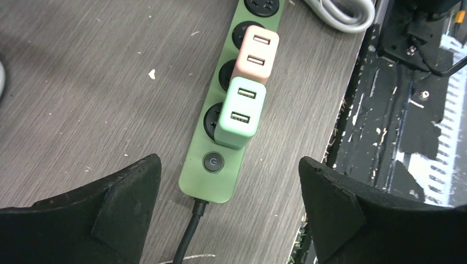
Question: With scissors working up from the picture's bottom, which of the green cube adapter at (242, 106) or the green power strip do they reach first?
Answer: The green power strip.

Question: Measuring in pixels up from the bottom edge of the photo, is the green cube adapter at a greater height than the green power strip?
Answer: Yes.

